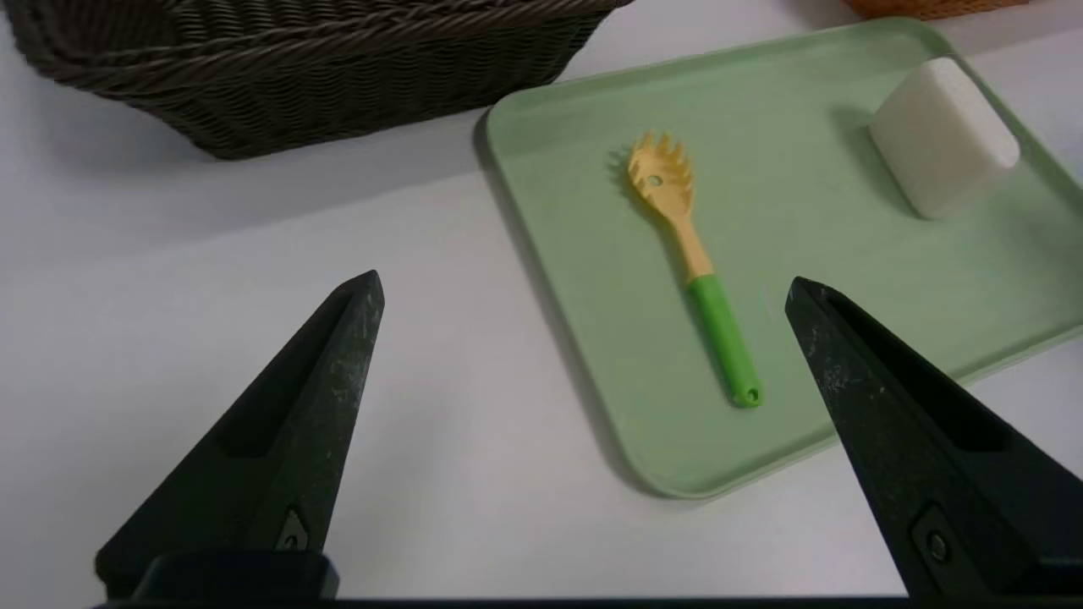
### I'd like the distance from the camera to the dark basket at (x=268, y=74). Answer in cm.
Approximately 25.0 cm.

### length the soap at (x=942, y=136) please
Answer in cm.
Approximately 8.8 cm.

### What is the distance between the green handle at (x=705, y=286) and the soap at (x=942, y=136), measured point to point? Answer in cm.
Approximately 18.4 cm.

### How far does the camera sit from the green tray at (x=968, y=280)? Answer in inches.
Approximately 13.5 in.

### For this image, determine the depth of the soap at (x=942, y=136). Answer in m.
Approximately 0.332 m.

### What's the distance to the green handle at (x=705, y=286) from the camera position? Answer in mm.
Approximately 303 mm.

